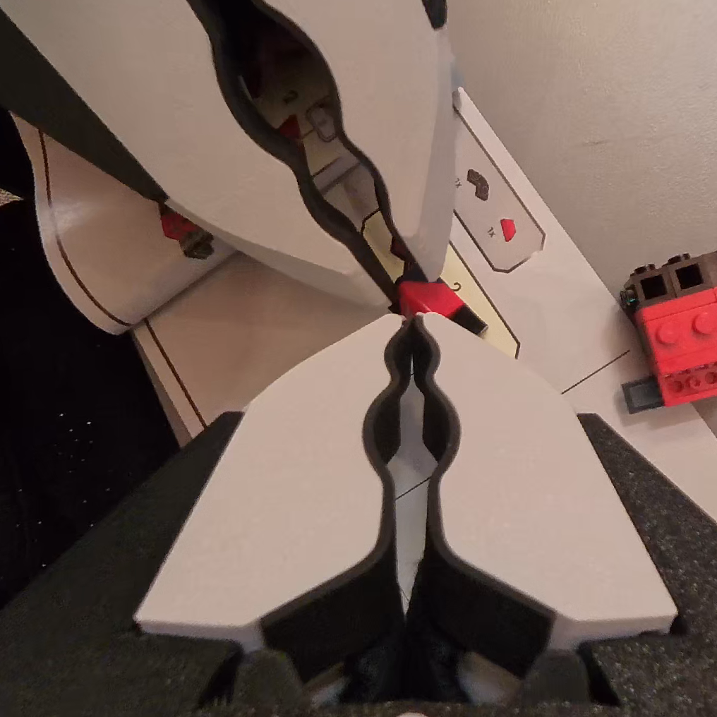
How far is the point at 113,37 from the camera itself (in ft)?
0.342

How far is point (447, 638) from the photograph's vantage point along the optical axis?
0.151 metres

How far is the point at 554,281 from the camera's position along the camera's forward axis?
0.489ft

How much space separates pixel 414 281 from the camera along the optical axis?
0.147m

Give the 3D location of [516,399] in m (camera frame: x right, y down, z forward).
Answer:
(0.028, 0.007, 0.096)

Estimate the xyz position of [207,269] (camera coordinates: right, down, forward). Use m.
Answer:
(-0.044, -0.027, 0.180)

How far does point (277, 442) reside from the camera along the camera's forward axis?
0.298ft

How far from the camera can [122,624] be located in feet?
0.220

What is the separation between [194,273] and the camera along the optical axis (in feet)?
0.581

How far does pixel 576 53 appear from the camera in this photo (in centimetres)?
15.1

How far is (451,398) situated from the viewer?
0.097 m
